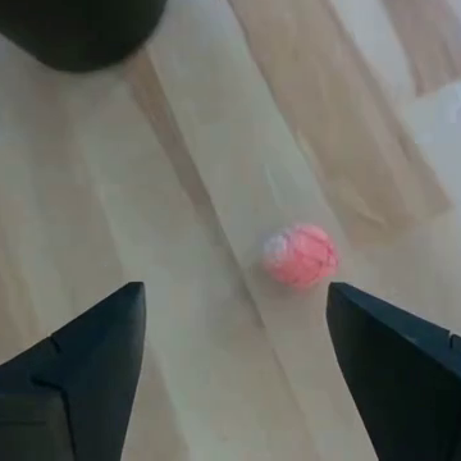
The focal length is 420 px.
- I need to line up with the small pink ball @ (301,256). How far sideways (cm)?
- 2.3 centimeters to the right
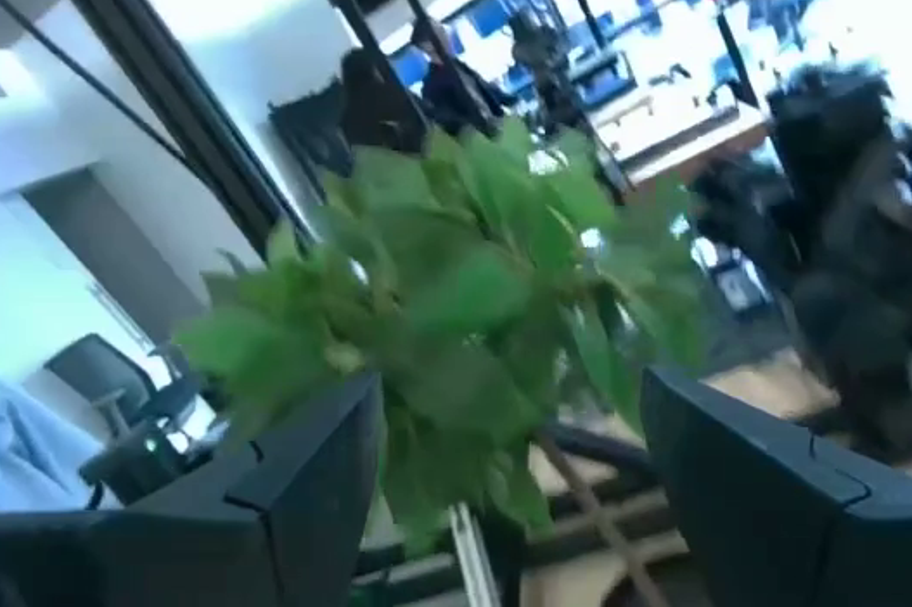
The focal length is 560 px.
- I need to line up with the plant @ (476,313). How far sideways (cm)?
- 1.0 centimeters to the left
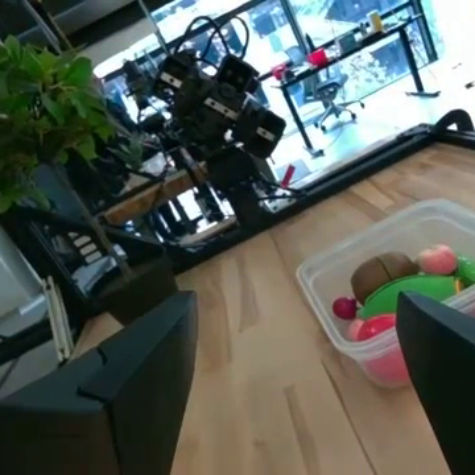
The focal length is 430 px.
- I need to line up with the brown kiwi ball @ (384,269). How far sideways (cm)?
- 10.0 centimeters to the right
